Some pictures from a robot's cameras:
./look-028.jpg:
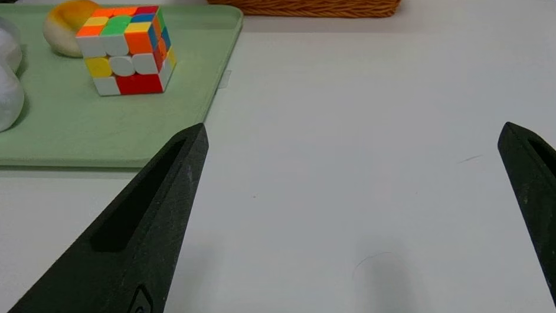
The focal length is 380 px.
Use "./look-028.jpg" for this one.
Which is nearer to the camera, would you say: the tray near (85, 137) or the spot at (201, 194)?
the spot at (201, 194)
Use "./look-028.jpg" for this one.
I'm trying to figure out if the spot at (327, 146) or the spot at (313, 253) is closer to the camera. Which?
the spot at (313, 253)
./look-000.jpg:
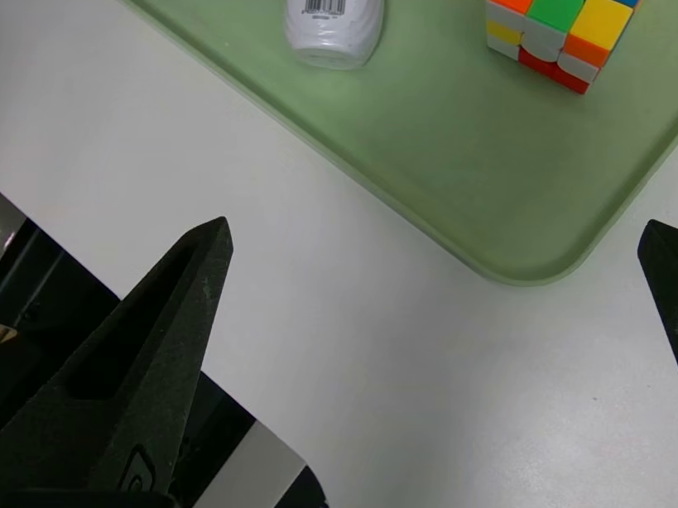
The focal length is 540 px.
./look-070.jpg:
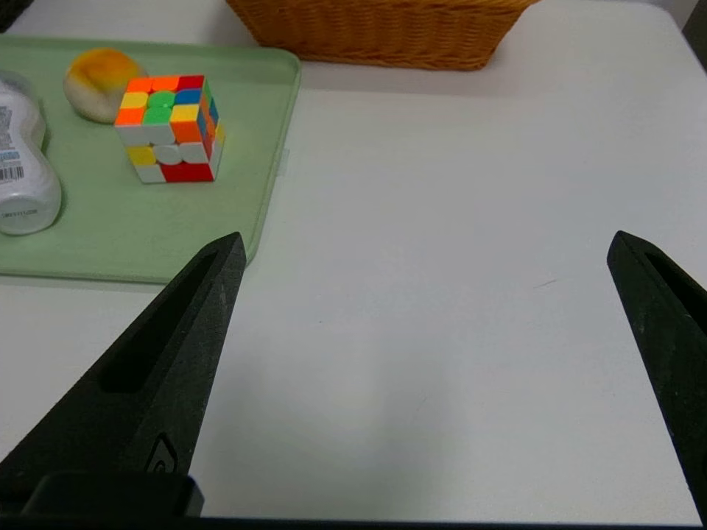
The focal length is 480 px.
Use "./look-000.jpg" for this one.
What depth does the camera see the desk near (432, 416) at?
about 277 millimeters
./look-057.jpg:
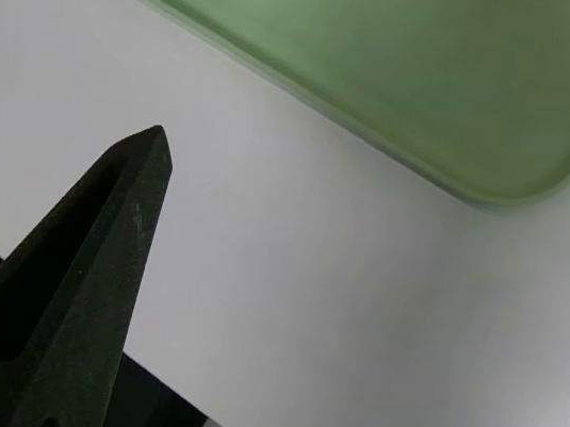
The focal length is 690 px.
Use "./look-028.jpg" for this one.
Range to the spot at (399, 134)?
about 286 millimeters
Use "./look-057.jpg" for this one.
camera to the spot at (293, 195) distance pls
about 303 millimeters
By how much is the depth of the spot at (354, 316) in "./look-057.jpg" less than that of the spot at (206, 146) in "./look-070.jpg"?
61 millimeters
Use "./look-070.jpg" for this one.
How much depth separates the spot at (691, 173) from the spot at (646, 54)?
about 102 millimeters
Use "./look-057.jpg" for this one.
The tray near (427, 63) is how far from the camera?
about 282 millimeters
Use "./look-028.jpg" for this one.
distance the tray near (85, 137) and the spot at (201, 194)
about 115 millimeters
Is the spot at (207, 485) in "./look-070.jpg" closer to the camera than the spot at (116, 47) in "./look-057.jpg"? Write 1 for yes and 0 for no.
1
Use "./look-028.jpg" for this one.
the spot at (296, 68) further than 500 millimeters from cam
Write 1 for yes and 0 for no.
0
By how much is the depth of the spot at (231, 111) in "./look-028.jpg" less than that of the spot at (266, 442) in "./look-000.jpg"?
82 millimeters
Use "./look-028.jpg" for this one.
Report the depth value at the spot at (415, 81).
about 339 millimeters
